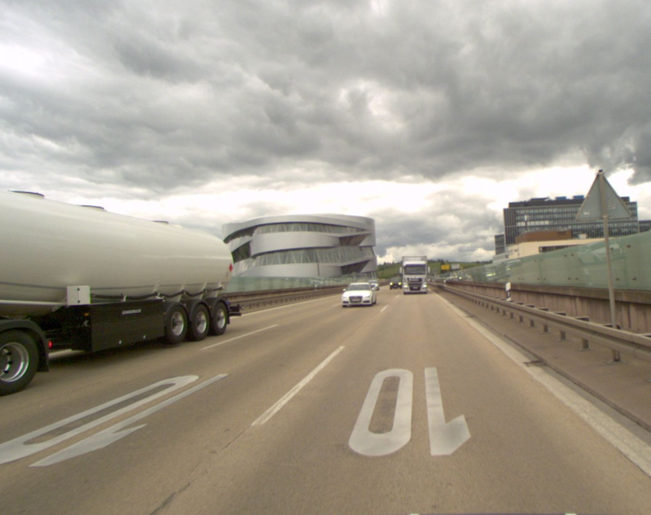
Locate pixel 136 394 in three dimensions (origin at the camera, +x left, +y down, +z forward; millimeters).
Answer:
(2880, 2207, 8039)

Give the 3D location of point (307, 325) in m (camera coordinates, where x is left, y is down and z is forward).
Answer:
(0.47, 2.63, 18.34)

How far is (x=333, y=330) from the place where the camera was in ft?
51.9

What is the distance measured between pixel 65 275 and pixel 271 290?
1055 inches

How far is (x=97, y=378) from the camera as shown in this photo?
9.77 metres

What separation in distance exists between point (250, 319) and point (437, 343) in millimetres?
12809

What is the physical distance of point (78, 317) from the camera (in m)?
9.79

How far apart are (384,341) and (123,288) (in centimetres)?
616

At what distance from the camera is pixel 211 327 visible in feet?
48.5

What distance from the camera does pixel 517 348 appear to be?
31.0 ft

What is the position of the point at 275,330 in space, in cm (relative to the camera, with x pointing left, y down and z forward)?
(153, 259, 1694)

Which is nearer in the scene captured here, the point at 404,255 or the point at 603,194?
the point at 603,194

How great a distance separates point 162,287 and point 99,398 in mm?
4823

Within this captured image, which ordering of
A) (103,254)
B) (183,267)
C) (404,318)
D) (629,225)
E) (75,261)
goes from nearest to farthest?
(629,225)
(75,261)
(103,254)
(183,267)
(404,318)

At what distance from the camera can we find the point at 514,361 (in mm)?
8232

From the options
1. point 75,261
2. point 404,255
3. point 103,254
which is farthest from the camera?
point 404,255

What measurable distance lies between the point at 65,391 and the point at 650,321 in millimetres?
9947

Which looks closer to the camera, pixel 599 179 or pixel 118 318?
pixel 599 179

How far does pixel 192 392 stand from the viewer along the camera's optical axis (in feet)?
25.8

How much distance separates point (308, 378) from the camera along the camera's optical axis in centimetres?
816

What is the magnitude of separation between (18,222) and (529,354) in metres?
9.31

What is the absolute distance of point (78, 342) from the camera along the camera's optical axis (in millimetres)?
9793

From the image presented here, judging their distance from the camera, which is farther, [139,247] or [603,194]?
[139,247]
